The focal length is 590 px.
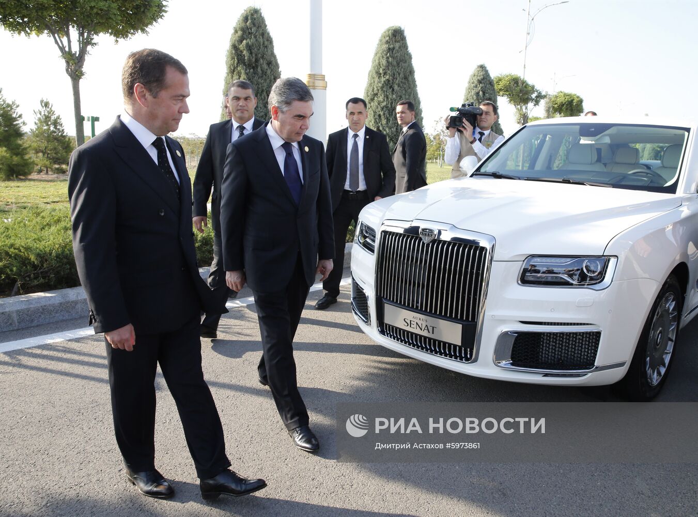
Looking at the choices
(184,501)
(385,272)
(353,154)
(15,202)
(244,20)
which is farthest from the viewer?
(244,20)

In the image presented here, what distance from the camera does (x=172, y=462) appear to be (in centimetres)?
306

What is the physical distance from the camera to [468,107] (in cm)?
678

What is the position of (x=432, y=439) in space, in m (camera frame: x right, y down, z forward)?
(0.48, 1.05, 3.40)

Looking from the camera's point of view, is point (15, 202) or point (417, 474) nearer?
point (417, 474)

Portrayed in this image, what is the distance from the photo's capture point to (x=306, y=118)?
10.5ft

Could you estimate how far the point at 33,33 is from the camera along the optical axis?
14.2 m

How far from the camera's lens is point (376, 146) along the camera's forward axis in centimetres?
609

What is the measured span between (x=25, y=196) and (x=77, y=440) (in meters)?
13.5

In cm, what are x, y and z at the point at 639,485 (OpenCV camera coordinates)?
(144, 112, 289)

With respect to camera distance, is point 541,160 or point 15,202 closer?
point 541,160

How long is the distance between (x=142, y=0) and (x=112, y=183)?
1423 centimetres

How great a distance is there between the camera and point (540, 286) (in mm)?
3229

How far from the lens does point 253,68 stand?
52.8 ft

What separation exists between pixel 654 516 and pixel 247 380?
102 inches

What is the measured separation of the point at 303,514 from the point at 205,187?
3.13 m

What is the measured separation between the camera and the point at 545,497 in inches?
110

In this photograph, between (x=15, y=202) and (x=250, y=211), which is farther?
(x=15, y=202)

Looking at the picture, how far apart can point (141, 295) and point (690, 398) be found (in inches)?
139

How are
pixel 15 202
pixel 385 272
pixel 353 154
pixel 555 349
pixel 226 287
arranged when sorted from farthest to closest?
pixel 15 202 > pixel 353 154 > pixel 226 287 > pixel 385 272 > pixel 555 349

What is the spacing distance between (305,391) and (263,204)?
1.41 m

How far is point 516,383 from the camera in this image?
158 inches

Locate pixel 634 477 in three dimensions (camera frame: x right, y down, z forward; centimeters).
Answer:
(145, 111, 296)
